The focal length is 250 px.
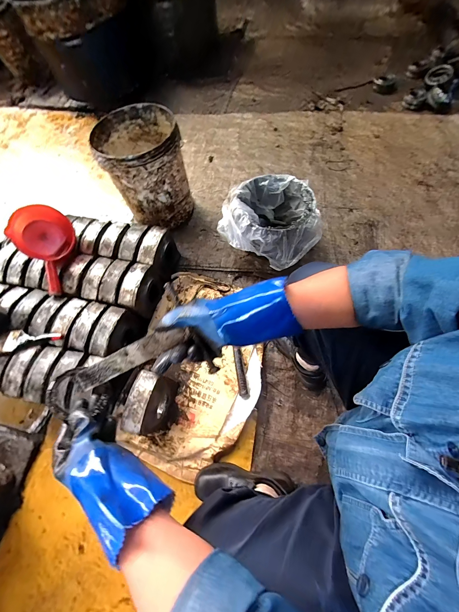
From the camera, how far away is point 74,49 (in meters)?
1.168

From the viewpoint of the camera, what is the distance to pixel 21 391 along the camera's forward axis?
669 mm

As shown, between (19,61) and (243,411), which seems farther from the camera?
(19,61)

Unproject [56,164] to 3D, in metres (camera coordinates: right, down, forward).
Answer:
(-0.867, -0.709, 1.234)

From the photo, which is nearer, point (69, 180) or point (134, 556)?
point (134, 556)

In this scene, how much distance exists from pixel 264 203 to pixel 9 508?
124.4 cm

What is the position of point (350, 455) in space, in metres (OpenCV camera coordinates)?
(0.142, 0.174, 0.287)

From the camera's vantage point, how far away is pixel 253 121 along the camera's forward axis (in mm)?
1152

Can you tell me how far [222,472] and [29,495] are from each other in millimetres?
563

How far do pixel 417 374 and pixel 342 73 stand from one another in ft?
4.318

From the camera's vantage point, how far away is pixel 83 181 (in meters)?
1.317

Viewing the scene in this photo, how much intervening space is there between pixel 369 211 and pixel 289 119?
574mm

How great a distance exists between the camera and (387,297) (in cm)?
31.9

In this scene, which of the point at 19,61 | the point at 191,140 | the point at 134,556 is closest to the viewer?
the point at 134,556

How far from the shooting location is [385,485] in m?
0.235

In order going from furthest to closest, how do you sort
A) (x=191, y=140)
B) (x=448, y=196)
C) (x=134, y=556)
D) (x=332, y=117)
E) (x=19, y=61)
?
(x=19, y=61)
(x=191, y=140)
(x=332, y=117)
(x=448, y=196)
(x=134, y=556)

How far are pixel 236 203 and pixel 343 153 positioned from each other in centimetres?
54.2

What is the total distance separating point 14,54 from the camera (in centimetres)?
131.6

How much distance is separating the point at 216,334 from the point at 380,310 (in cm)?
22.3

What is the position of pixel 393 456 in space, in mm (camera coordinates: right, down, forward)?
(163, 150, 244)

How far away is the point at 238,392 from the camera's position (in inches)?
30.47

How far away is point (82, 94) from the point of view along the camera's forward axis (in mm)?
1317

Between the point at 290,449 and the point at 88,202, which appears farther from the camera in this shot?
the point at 88,202
